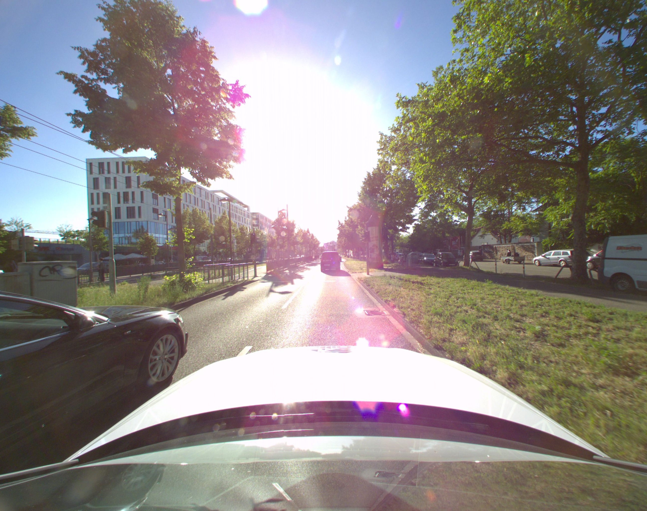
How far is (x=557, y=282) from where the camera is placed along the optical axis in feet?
32.5

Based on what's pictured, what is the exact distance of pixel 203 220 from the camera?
29.4m

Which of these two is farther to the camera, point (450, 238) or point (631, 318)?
point (450, 238)

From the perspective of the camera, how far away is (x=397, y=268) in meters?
22.1

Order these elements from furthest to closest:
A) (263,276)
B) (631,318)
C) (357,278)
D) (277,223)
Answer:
(277,223), (263,276), (357,278), (631,318)

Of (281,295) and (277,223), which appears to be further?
(277,223)

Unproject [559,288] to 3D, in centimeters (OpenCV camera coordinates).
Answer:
(793, 118, 832)

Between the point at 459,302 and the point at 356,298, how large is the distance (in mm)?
3463

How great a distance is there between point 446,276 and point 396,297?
723 cm

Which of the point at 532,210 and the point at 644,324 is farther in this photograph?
the point at 532,210

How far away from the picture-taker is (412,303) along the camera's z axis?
6597 millimetres

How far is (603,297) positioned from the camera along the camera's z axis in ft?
21.6

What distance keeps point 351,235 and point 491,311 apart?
140 ft

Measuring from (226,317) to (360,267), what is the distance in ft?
67.3

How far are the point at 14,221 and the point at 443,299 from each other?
3468 inches

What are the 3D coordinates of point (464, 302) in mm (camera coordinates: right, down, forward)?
(3479, 1229, 6188)

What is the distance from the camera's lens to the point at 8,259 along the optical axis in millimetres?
29604

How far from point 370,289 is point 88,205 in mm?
74003

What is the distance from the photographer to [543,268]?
1953cm

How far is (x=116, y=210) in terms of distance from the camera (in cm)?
5627

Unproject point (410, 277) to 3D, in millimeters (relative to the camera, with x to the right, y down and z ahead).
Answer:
(4428, 1245, 13004)

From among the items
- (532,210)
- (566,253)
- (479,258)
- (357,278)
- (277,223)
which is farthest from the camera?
(479,258)

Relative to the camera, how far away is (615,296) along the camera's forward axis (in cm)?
676
